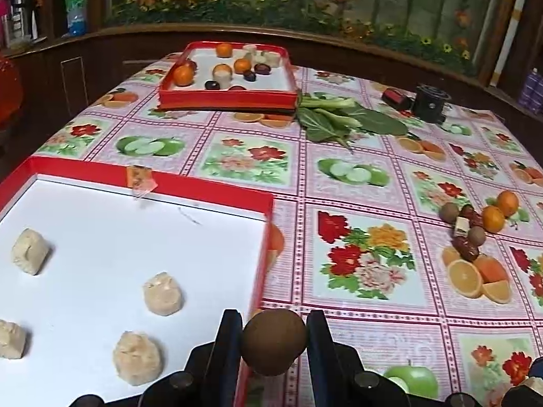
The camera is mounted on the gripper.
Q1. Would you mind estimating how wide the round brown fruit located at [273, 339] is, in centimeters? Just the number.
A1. 2.7

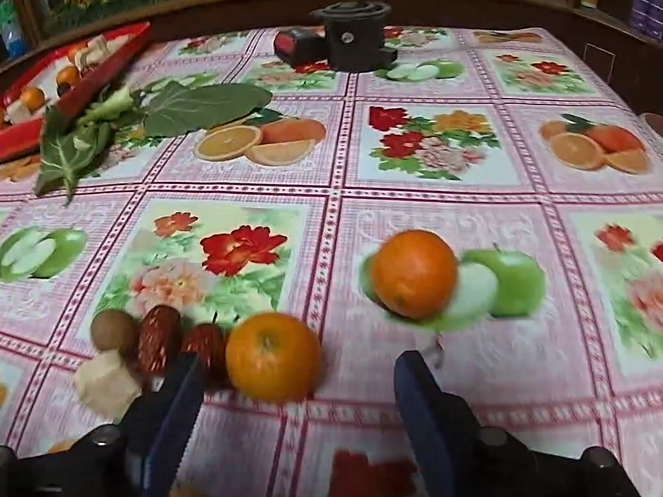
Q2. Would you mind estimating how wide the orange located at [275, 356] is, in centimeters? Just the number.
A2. 3.3

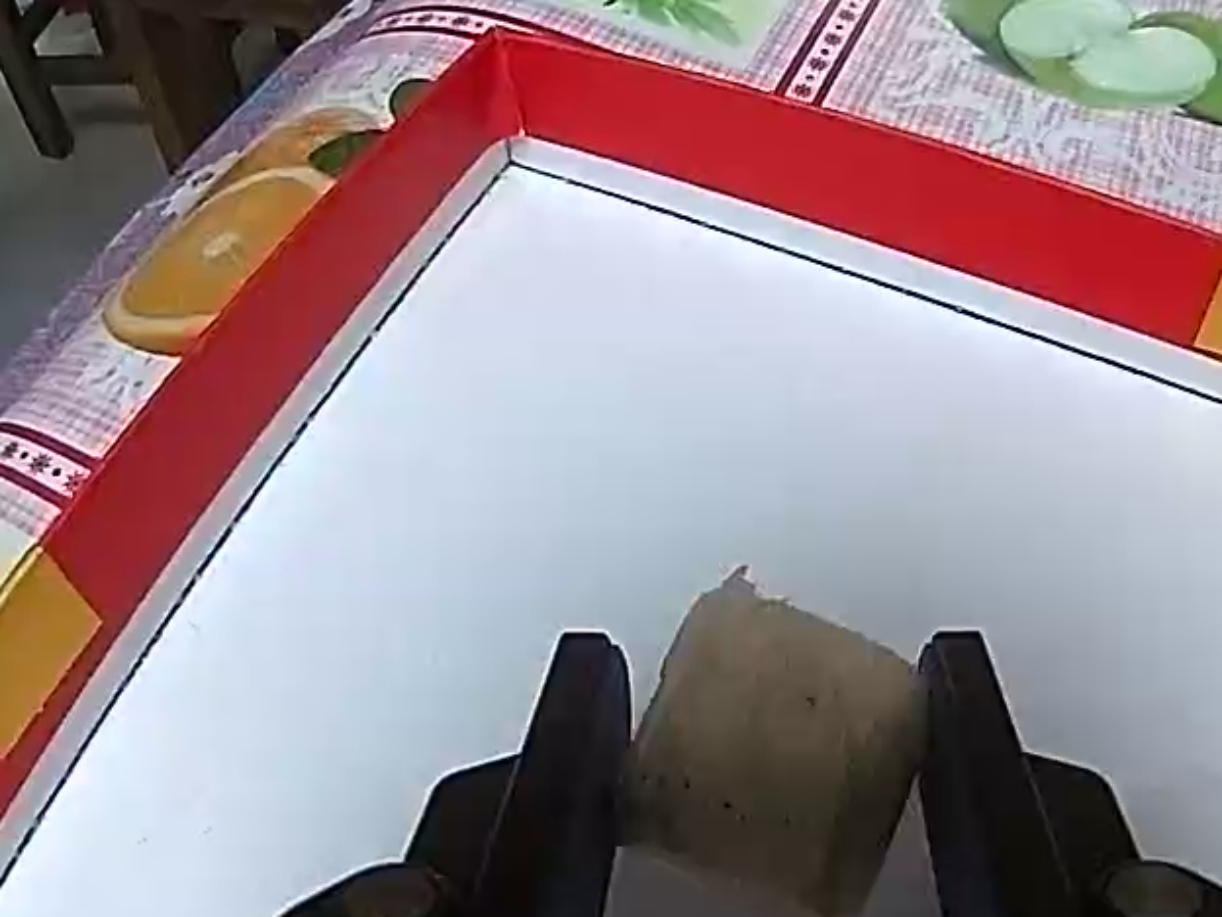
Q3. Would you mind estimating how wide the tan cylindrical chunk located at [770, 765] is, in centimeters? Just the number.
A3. 2.5

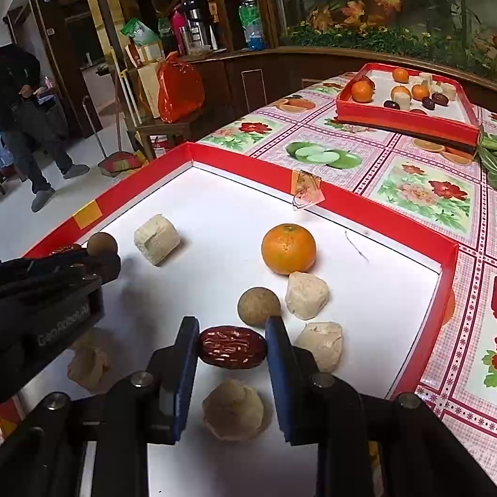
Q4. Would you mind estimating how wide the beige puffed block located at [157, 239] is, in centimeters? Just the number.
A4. 2.9

